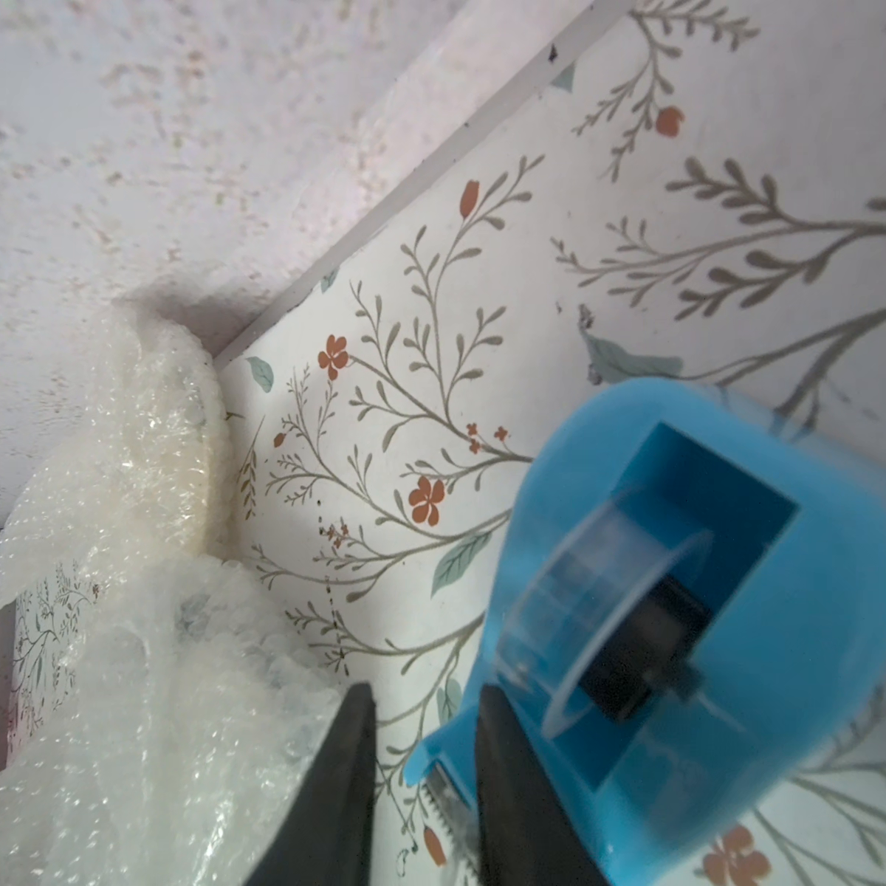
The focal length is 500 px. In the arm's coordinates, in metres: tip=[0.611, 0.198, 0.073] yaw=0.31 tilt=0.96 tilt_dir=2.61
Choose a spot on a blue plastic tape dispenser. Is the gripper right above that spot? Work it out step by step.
Blue plastic tape dispenser: pixel (809, 613)
Where the gripper would land: (554, 670)
Offset right in the image ≈ 0.061 m
Offset up in the image ≈ 0.023 m
Image right, in the arm's axes = (cos(yaw), sin(yaw)) = (cos(0.31), sin(0.31)) = (0.952, 0.305)
Image up, in the arm's axes = (-sin(yaw), cos(yaw)) = (-0.305, 0.952)
Move = offset right × image right + offset up × image up = 0.061 × (0.952, 0.305) + 0.023 × (-0.305, 0.952) = (0.051, 0.041) m
Target = tip + move = (0.611, 0.198) + (0.051, 0.041) = (0.662, 0.239) m
Length of the move = √(0.051² + 0.041²) = 0.065 m
Lined up (within 0.02 m)? 0.065 ≥ 0.02, so no
